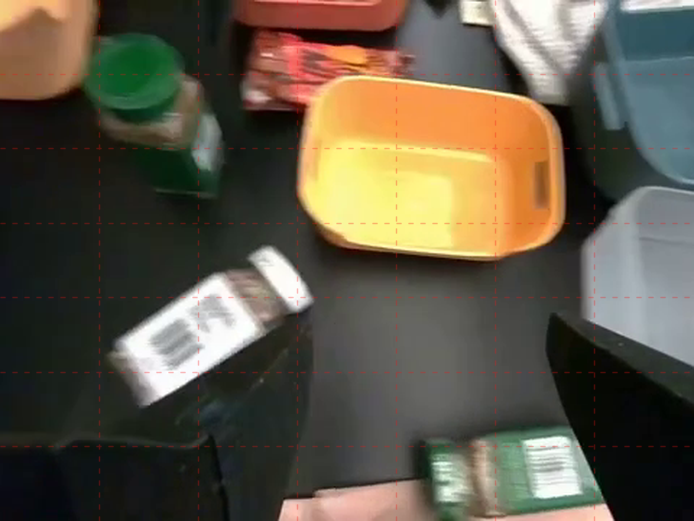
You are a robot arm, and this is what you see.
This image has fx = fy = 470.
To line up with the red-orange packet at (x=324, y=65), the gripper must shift left.
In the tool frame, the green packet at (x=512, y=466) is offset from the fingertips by 60 mm to the right, 137 mm down and 100 mm forward.
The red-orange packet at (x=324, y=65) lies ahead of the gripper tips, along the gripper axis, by 281 mm.
